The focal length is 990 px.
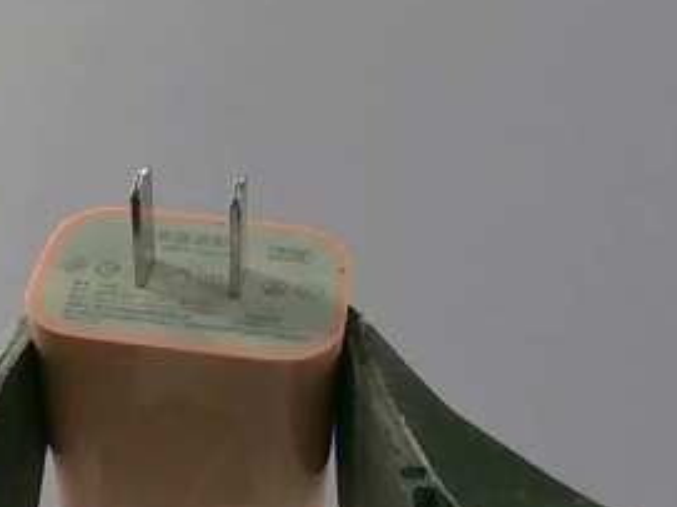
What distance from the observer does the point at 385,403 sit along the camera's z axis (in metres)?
0.11

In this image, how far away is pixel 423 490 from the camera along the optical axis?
0.09m

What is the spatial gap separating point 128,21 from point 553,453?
36.6cm

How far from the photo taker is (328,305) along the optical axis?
0.417 feet

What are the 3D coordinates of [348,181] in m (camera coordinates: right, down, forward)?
(0.004, -0.042, 0.571)

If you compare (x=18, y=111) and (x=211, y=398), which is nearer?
(x=211, y=398)

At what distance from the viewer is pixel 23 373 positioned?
0.12m

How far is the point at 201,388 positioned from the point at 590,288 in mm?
431

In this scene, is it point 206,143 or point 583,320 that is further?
point 206,143

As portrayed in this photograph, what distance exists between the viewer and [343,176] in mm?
573

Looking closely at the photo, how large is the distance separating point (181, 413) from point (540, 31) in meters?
0.45

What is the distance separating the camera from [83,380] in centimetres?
12.5

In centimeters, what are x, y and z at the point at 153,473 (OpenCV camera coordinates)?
(-2.6, 3.1, 13.6)

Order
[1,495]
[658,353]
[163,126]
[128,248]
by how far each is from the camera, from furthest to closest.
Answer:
[163,126]
[658,353]
[128,248]
[1,495]

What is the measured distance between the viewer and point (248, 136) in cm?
59.3

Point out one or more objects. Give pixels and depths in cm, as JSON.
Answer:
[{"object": "orange plug", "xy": [188, 388], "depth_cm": 12.3}]

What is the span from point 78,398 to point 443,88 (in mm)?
450

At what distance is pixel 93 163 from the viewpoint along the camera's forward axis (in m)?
0.63
